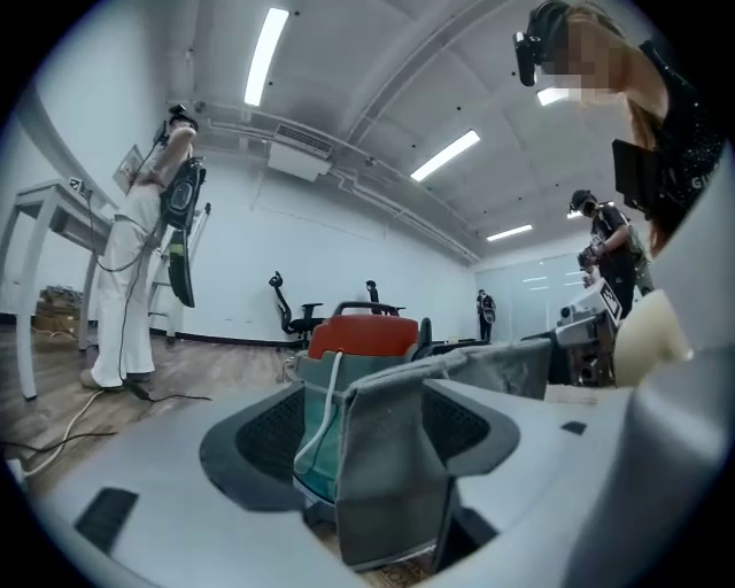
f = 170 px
Operator: Find the distance between pixel (x=363, y=152) and the camera. Measure in meters.
Robot: 2.32
Operator: What is the depth value of pixel (x=526, y=334) (meters)?
Robot: 3.93
Operator: From where this photo was taken, how far away is pixel (x=361, y=248) (meters)?
Robot: 3.48
Operator: Say the depth of pixel (x=414, y=204). Measure in meters.
Robot: 4.01
Operator: Q: distance between pixel (x=363, y=152) and pixel (x=497, y=154) (meters)?
Robot: 2.81
Operator: Could you estimate how far pixel (x=393, y=232) is from the camera (meters)?
Robot: 4.03
